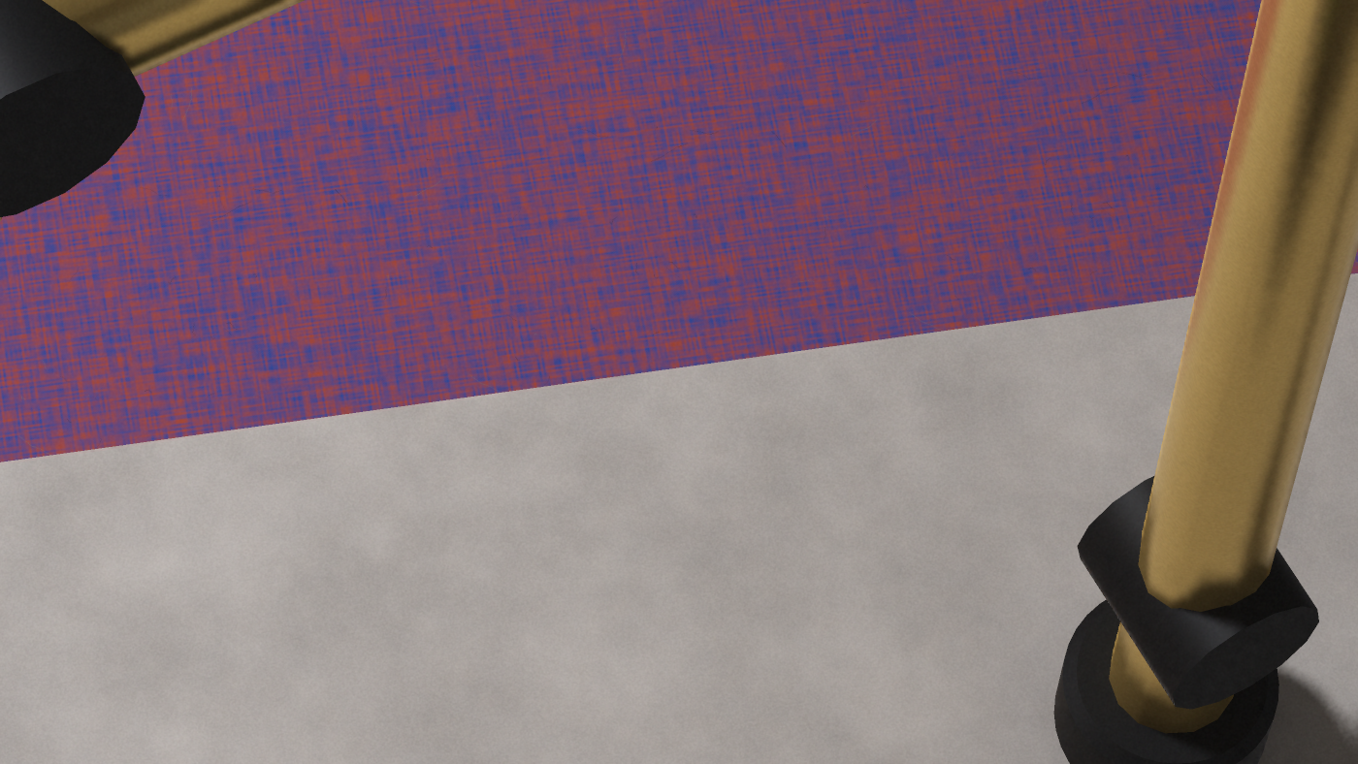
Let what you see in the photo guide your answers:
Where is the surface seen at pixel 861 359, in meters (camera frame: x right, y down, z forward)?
(0.060, -0.007, 2.001)

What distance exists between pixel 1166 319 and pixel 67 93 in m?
0.777

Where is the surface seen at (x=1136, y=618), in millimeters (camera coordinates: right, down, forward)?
(139, 72, 1842)

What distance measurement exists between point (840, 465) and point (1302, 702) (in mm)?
169

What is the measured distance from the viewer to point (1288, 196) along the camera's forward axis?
62.95 inches

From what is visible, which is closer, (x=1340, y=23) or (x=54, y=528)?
(x=1340, y=23)

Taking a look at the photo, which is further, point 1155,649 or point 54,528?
point 54,528

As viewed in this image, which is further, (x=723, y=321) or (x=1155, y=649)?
(x=723, y=321)

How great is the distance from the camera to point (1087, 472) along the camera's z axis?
78.17 inches

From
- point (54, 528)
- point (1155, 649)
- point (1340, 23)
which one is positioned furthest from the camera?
point (54, 528)

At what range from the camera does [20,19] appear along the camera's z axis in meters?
1.291

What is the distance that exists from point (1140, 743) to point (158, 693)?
12.27 inches

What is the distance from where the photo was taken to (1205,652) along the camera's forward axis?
1823mm

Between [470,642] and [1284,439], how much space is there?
0.330 meters

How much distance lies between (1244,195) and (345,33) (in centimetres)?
122.2

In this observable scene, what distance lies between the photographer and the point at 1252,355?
5.509 feet

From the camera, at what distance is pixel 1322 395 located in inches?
78.85

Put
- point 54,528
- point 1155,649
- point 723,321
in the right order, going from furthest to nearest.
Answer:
point 723,321 → point 54,528 → point 1155,649

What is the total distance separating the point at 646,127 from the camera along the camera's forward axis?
2.776 m

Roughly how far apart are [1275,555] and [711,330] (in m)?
0.904

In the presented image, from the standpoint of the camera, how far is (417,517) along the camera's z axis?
1967mm

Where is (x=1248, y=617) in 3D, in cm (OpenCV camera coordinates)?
(17.1, 7.1, 182.2)

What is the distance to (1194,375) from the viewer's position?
5.618 ft
